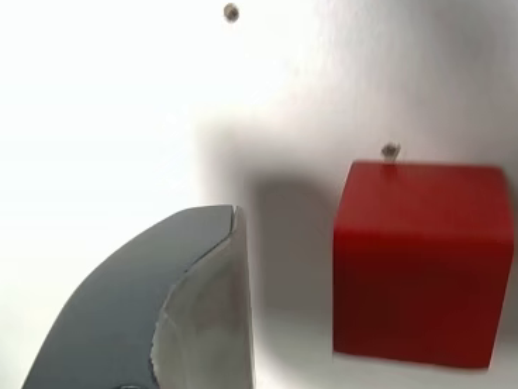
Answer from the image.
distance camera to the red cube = 12.7 cm.
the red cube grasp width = 3.9 cm.
